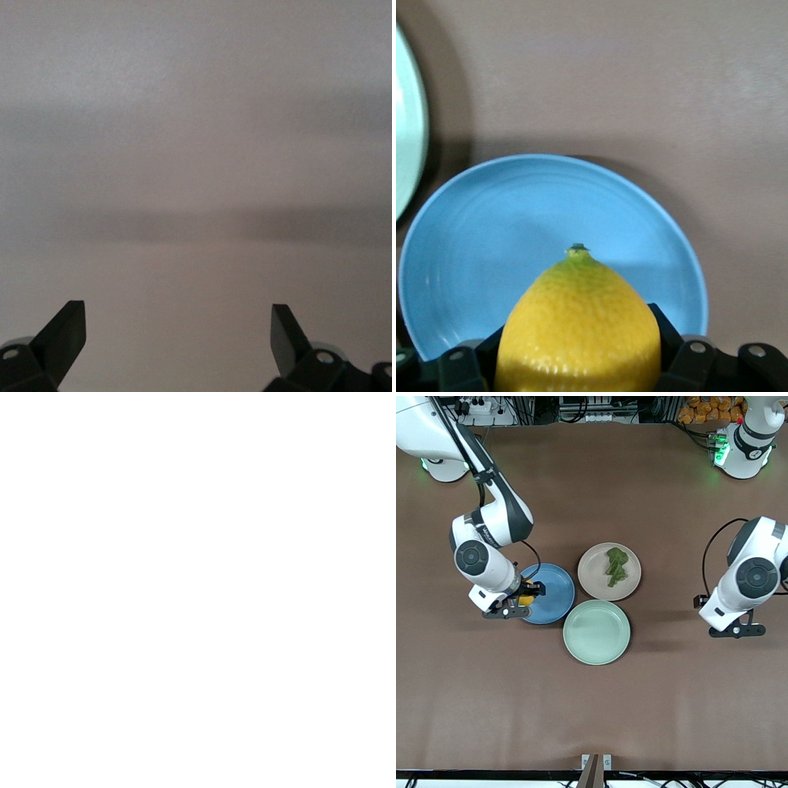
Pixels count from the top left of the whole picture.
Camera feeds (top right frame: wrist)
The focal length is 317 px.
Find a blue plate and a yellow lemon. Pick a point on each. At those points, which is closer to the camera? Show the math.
Blue plate: pixel (496, 237), depth ≈ 21.2 cm
Yellow lemon: pixel (579, 327), depth ≈ 9.9 cm
Comparison: 9.9 < 21.2
Closer: yellow lemon
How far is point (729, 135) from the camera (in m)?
0.187
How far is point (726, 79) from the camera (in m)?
0.180
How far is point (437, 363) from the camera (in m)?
0.101
